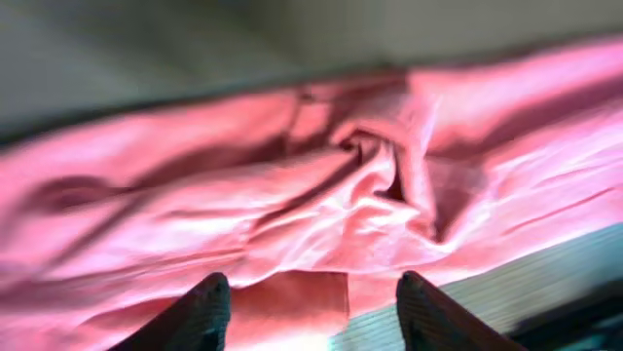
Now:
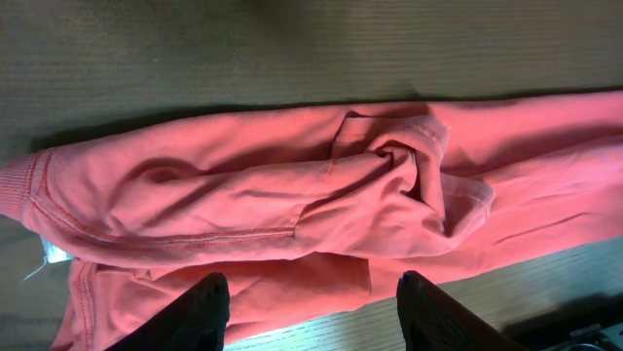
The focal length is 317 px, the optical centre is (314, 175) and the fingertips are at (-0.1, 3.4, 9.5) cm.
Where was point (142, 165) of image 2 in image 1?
[37, 190]
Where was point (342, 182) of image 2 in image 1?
[296, 189]
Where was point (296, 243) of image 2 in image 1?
[248, 266]
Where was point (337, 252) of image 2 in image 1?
[305, 268]
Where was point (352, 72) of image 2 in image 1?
[302, 37]
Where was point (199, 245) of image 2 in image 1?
[122, 282]
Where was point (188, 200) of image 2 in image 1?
[100, 229]
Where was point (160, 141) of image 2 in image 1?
[54, 157]
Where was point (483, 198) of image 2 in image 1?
[481, 189]
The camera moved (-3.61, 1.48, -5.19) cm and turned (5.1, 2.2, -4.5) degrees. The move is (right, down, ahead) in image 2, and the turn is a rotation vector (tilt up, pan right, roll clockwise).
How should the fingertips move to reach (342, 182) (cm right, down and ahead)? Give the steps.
In image 1: (296, 189)
Lens distortion: small
Corrected for the turn = (296, 189) rotated by (-5.1, -2.2, 4.5) degrees = (281, 216)
Disparity in x = 281 - 342 = -61 px
Pixels from centre = 281 - 314 = -33 px
Depth = (focal length · move right - pixels from centre · move ahead) / disparity = (317 · (-3.61) - (-33) · (-5.19)) / (-61) = (-1144.37 - 171.27) / (-61) = -1315.64 / (-61) = 21.6 cm
Right of the camera = (x - centre x) · depth / focal length = (342 - 314) · 21.6 / 317 = 1.9 cm
Down from the camera = (y - centre y) · depth / focal length = (182 - 175) · 21.6 / 317 = 0.5 cm
From the fingertips = (right, down, depth) - fingertips = (1.9, 0.5, 21.6) - (-0.1, 3.4, 9.5) = (2.0, -2.9, 12.1) cm
Between the fingers? no
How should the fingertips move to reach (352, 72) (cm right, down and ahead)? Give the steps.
In image 1: (302, 37)
Lens distortion: small
Corrected for the turn = (302, 37) rotated by (-5.1, -2.2, 4.5) degrees = (300, 68)
Disparity in x = 300 - 352 = -52 px
Pixels from centre = 300 - 314 = -14 px
Depth = (focal length · move right - pixels from centre · move ahead) / disparity = (317 · (-3.61) - (-14) · (-5.19)) / (-52) = (-1144.37 - 72.66) / (-52) = -1217.03 / (-52) = 23.4 cm
Right of the camera = (x - centre x) · depth / focal length = (352 - 314) · 23.4 / 317 = 2.8 cm
Down from the camera = (y - centre y) · depth / focal length = (72 - 175) · 23.4 / 317 = -7.6 cm
From the fingertips = (right, down, depth) - fingertips = (2.8, -7.6, 23.4) - (-0.1, 3.4, 9.5) = (2.9, -11.0, 13.9) cm
Between the fingers? no
